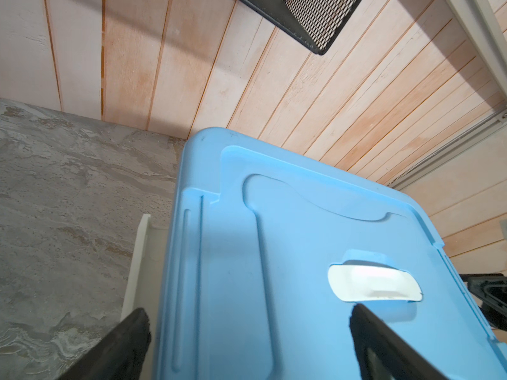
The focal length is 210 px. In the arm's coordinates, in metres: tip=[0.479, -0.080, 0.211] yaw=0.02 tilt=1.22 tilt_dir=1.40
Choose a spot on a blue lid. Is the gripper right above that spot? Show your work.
Blue lid: pixel (274, 215)
Where the gripper would land: (230, 327)
Offset right in the picture: about 0.031 m
Offset up in the picture: about 0.071 m
Picture right, in the arm's axes = (cos(yaw), sin(yaw)) = (cos(0.02), sin(0.02)) = (1.000, 0.020)
Picture up, in the arm's axes = (-sin(yaw), cos(yaw)) = (-0.020, 1.000)
Move = offset right * picture right + offset up * picture up = 0.031 * (1.000, 0.020) + 0.071 * (-0.020, 1.000) = (0.030, 0.072) m
New position = tip + move = (0.479, -0.080) + (0.030, 0.072) = (0.509, -0.008) m
Distance to move = sqrt(0.030^2 + 0.072^2) = 0.078 m
Lined up (within 0.02 m)? 0.078 >= 0.02, so no
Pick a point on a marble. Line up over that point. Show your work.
Marble: pixel (57, 178)
Where the gripper would land: (230, 327)
Offset right in the picture: about -0.172 m
Offset up in the picture: about 0.171 m
Picture right, in the arm's axes = (cos(yaw), sin(yaw)) = (cos(0.02), sin(0.02)) = (1.000, 0.020)
Picture up, in the arm's axes = (-sin(yaw), cos(yaw)) = (-0.020, 1.000)
Move = offset right * picture right + offset up * picture up = -0.172 * (1.000, 0.020) + 0.171 * (-0.020, 1.000) = (-0.175, 0.168) m
New position = tip + move = (0.479, -0.080) + (-0.175, 0.168) = (0.304, 0.088) m
Distance to move = sqrt((-0.175)^2 + 0.168^2) = 0.243 m
Lined up before the move (within 0.02 m)? 0.243 >= 0.02, so no
